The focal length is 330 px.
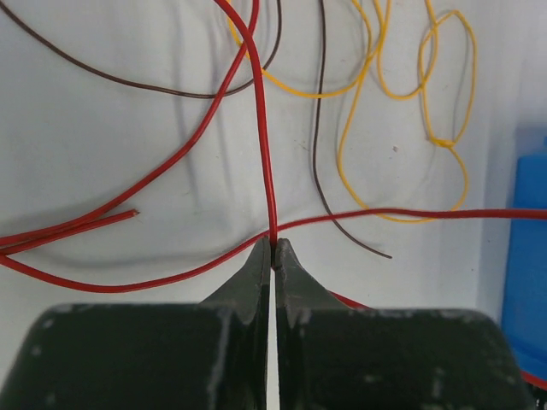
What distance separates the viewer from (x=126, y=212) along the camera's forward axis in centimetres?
14.8

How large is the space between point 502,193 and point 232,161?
0.244 m

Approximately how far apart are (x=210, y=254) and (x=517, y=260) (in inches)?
11.06

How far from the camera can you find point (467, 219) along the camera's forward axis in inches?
10.53

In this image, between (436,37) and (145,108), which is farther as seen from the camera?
(436,37)

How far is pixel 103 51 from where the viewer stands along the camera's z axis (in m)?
0.135

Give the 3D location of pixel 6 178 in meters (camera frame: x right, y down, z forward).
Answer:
(-0.105, -0.011, 0.128)

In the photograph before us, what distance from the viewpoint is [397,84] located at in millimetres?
209

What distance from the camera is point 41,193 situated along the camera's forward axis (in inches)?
5.28

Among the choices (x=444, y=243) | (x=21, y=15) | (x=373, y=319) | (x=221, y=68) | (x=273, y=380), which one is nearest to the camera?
(x=373, y=319)

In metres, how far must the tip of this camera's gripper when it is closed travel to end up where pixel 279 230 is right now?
0.038

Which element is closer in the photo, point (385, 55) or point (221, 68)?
point (221, 68)

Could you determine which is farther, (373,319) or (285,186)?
(285,186)

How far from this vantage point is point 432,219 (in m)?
0.247

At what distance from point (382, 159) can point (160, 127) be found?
0.449 ft

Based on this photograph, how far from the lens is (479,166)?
0.262m

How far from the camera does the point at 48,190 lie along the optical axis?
0.135 metres

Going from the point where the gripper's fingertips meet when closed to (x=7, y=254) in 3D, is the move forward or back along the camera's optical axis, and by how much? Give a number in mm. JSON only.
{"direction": "back", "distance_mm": 18}

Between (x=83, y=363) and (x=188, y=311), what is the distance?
0.034ft

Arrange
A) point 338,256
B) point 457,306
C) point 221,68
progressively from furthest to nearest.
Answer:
1. point 457,306
2. point 338,256
3. point 221,68

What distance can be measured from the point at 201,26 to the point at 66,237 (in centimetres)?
11.0

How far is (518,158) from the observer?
285 millimetres

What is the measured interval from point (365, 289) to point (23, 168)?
0.660 ft

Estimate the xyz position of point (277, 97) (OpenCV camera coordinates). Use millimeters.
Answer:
(0, -57, 174)

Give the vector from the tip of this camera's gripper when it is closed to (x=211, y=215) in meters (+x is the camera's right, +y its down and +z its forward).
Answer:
(-0.031, -0.014, 0.019)

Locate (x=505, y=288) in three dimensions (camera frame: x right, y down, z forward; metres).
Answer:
(0.216, 0.076, 0.311)

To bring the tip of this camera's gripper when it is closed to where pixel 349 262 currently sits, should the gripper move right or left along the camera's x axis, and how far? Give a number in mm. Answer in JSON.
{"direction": "right", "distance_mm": 50}
